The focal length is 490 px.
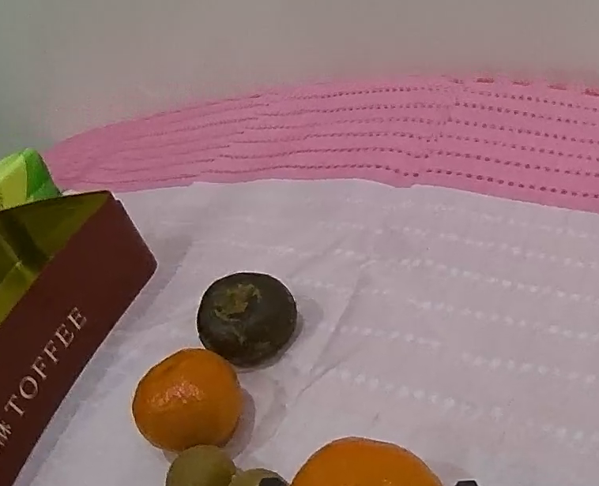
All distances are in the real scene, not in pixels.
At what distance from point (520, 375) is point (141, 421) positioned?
129mm

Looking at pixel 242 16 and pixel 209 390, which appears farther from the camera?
pixel 242 16

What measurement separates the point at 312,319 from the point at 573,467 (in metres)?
0.114

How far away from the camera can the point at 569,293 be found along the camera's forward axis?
0.539ft

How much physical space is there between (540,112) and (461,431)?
0.225 m

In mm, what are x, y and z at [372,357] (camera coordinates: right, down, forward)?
(26, 41, 170)

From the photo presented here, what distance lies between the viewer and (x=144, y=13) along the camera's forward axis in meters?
0.436

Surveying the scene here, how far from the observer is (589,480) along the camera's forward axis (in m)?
0.108

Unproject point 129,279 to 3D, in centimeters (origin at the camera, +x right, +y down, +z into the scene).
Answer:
(-9.1, 1.6, 25.0)

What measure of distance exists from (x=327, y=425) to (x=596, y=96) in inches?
10.93

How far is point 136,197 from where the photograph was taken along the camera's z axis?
35.5 cm

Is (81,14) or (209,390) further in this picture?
(81,14)

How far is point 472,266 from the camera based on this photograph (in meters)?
0.190

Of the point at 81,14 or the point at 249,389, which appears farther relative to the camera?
the point at 81,14

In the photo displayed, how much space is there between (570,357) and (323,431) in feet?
0.290

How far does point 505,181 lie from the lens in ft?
0.757

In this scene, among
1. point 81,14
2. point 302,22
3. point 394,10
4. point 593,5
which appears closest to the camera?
point 593,5

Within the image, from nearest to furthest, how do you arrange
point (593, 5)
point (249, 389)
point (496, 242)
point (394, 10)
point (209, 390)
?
point (209, 390) → point (249, 389) → point (496, 242) → point (593, 5) → point (394, 10)

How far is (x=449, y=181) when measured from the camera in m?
0.242

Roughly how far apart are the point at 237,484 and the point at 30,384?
0.129m

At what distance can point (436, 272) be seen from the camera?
193 mm

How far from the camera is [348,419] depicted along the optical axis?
0.152 meters

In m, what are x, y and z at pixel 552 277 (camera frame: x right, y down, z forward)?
(0.098, 0.010, 0.173)
